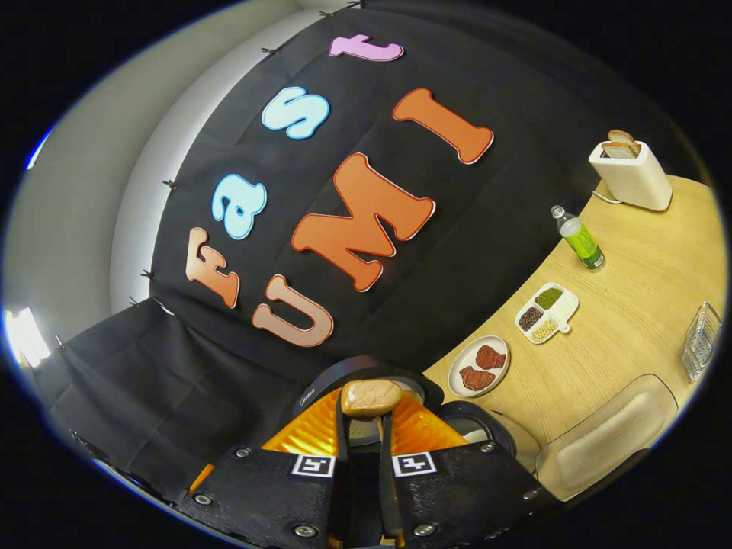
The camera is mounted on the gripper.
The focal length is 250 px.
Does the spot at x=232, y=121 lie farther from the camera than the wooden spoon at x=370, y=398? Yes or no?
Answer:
yes
